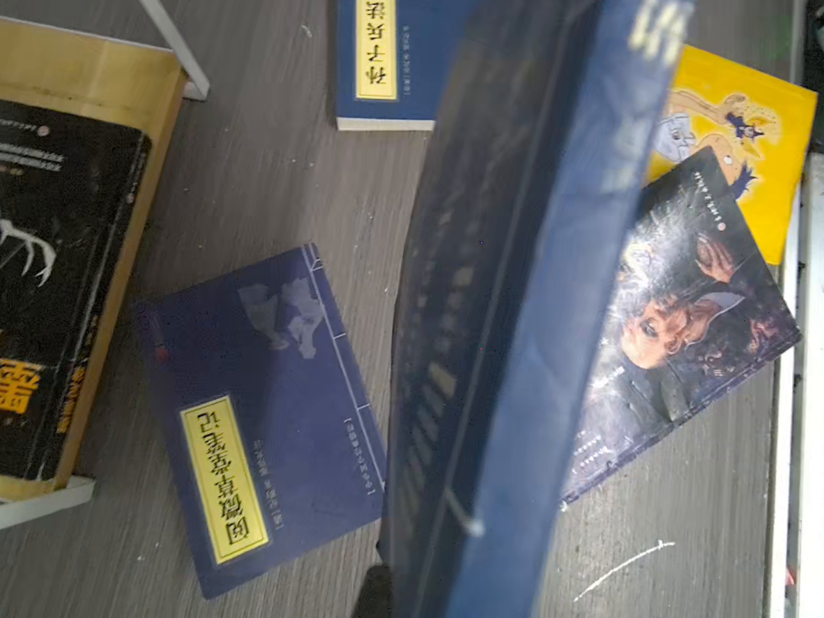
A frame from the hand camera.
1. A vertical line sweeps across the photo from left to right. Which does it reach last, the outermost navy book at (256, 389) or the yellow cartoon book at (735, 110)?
the yellow cartoon book
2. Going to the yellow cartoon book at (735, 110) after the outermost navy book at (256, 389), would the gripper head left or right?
right
